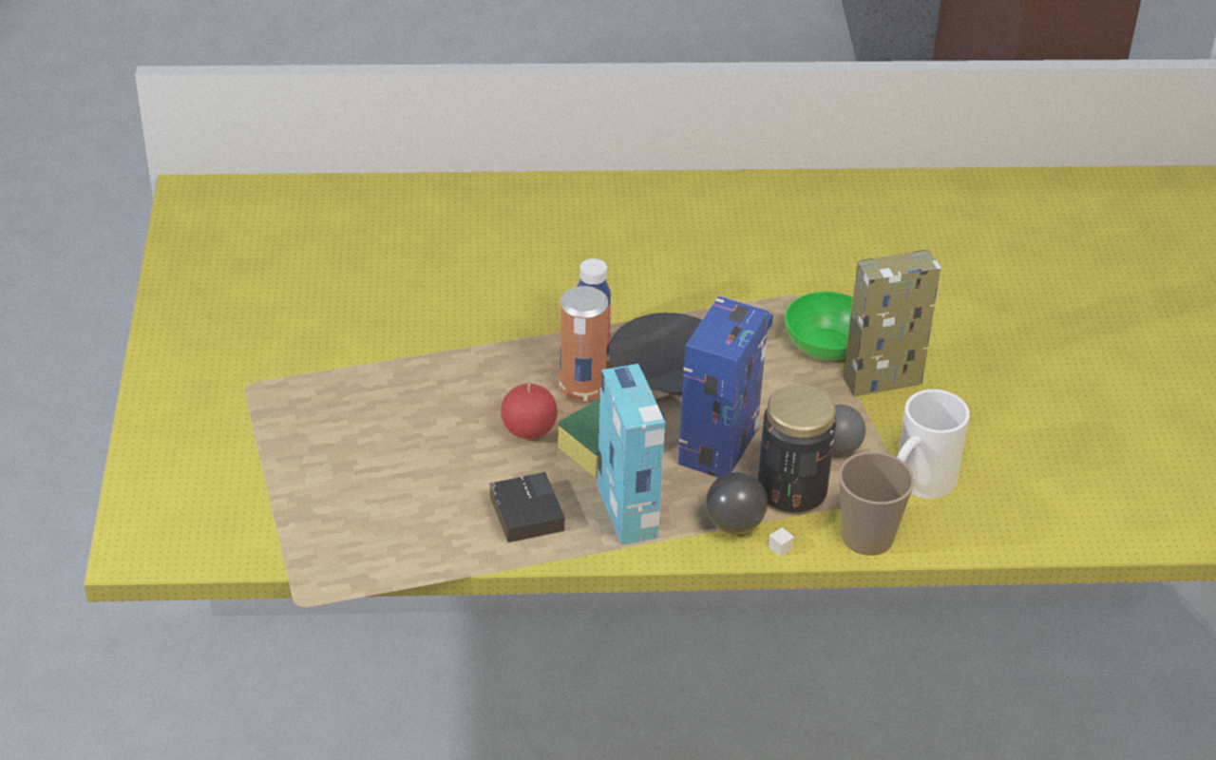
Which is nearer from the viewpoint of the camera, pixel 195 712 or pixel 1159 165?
pixel 1159 165

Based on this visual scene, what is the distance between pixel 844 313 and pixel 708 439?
1.026 ft

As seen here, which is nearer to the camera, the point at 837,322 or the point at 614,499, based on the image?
the point at 614,499

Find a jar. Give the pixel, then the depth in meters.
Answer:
(797,447), 2.291 meters

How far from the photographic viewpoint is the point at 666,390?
248.0 cm

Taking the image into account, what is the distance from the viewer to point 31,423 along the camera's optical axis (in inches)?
144.37

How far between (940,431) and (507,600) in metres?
1.20

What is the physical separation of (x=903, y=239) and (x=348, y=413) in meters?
0.75

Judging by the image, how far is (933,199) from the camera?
279.5cm

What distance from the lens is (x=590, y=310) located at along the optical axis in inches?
94.54

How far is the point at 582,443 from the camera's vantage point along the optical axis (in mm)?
2380

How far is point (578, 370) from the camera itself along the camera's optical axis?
8.041 feet

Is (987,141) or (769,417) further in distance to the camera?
(987,141)

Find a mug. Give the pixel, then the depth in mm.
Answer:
[934,441], 2327 mm

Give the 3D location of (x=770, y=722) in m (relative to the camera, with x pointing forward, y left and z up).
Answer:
(3.221, -0.242, -0.508)

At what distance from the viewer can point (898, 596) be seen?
3397mm

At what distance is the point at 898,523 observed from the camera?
7.526 ft

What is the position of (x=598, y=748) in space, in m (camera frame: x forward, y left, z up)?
(3.177, 0.013, -0.539)

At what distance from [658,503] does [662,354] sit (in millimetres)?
302
